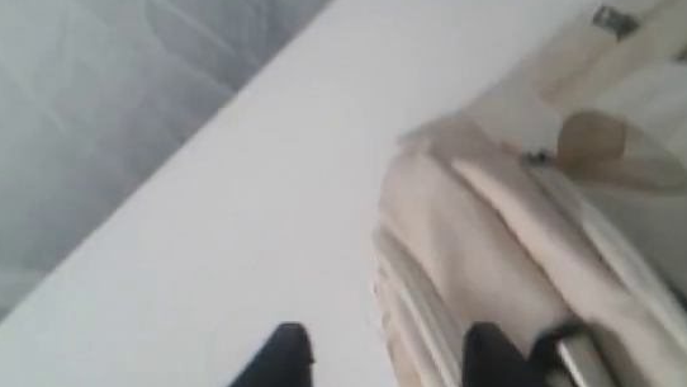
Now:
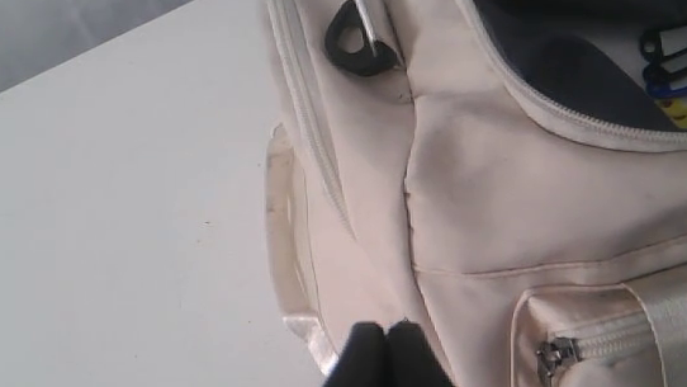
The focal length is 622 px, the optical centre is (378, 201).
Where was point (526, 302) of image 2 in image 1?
out of view
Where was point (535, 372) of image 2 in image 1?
out of view
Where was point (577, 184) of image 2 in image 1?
out of view
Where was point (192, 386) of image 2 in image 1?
out of view
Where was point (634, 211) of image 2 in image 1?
out of view
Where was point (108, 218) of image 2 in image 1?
out of view
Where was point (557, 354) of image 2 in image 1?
out of view
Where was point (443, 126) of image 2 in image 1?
out of view
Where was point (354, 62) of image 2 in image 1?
out of view
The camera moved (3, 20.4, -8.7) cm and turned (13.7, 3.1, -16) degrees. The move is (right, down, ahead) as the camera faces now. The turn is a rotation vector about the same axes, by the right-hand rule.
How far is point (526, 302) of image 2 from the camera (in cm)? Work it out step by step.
Same point in image 1: out of view, so can't triangulate
Estimated depth ≈ 21.3 cm
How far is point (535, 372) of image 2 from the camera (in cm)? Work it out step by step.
Same point in image 1: out of view, so can't triangulate
Estimated depth ≈ 22.6 cm
